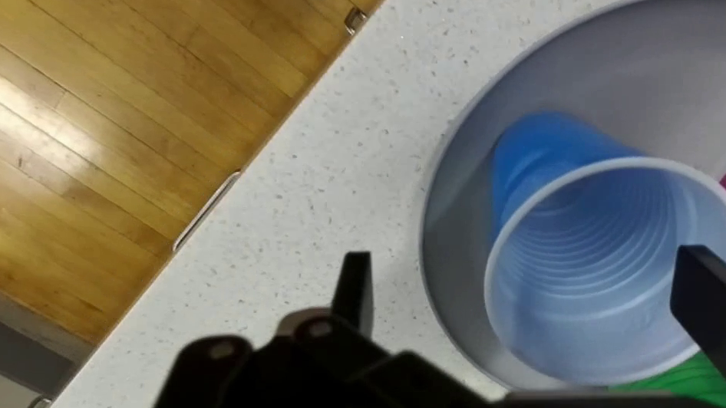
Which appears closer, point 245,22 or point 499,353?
point 499,353

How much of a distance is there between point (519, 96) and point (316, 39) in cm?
91.0

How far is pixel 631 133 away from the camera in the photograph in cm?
28.3

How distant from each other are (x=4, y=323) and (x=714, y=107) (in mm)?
1682

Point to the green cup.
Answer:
(690, 381)

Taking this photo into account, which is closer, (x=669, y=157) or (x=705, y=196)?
(x=705, y=196)

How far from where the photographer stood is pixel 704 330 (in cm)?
13.6

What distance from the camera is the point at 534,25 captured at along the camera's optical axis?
0.27 metres

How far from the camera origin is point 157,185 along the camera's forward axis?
1.30 m

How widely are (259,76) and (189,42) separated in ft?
0.48

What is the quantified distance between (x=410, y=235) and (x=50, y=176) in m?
1.22

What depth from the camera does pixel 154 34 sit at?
1.15m

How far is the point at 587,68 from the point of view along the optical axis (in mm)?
267

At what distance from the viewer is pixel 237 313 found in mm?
360

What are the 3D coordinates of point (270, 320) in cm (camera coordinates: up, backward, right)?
(-7.4, -36.1, -5.8)

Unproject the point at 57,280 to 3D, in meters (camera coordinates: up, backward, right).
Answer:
(-0.187, -1.446, -0.738)

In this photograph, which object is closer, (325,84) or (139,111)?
(325,84)

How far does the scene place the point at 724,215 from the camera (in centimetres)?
18.5
